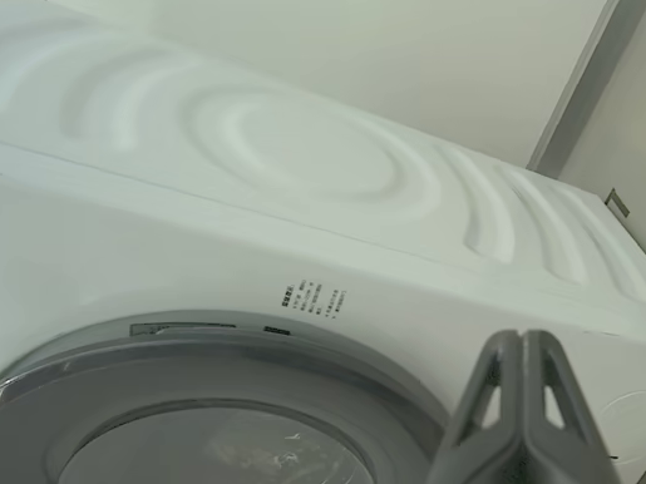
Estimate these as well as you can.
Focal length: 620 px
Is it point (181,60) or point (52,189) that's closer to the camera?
point (52,189)
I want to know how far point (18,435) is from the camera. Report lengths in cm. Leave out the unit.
56.3
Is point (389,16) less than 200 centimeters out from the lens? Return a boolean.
true
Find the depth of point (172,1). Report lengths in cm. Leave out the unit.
112.9
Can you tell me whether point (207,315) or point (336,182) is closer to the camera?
point (207,315)
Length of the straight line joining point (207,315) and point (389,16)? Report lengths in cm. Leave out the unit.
71.8
